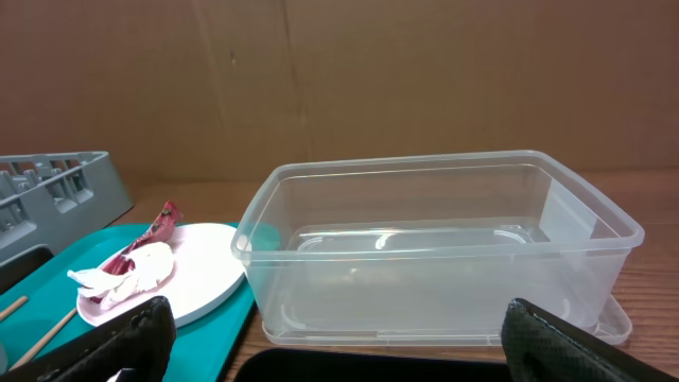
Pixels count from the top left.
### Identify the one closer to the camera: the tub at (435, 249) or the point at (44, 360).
the point at (44, 360)

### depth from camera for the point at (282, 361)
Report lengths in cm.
25.9 centimeters

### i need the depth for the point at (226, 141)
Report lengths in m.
0.648 meters

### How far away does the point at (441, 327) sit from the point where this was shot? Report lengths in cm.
29.7 centimeters

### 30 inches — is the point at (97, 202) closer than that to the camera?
yes

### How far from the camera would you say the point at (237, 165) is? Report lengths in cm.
66.8 centimeters

